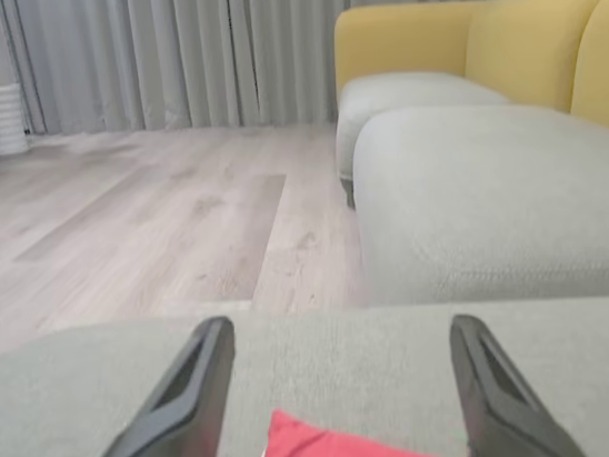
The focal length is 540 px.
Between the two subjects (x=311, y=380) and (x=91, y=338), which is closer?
(x=311, y=380)

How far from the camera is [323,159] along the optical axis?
2.608 m

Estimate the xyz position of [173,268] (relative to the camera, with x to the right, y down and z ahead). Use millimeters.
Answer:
(-345, 109, 1463)

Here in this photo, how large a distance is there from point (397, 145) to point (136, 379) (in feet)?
2.828

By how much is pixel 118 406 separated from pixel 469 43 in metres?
2.614

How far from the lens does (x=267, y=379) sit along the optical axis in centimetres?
32.1

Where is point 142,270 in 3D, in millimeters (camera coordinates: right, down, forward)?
(-425, 114, 1460)

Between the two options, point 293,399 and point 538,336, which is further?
point 538,336

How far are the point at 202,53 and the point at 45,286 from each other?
8.152ft

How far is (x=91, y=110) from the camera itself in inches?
143.91

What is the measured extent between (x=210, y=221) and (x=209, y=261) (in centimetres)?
34.4

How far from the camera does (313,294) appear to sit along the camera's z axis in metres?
1.269

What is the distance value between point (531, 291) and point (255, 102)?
3.272 metres

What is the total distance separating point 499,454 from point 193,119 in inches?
147.77

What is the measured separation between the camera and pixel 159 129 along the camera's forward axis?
3.679 metres

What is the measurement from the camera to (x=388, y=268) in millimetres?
711

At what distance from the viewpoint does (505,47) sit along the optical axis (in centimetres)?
205.1

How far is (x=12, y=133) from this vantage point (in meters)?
2.989

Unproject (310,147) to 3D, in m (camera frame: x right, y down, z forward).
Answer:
(0.035, -0.412, 2.876)

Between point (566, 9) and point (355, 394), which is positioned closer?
point (355, 394)

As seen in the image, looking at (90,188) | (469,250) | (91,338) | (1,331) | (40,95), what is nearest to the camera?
(91,338)

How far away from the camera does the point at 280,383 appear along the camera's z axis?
1.030 feet

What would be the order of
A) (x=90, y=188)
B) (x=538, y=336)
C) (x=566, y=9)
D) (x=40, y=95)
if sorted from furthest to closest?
(x=40, y=95)
(x=90, y=188)
(x=566, y=9)
(x=538, y=336)
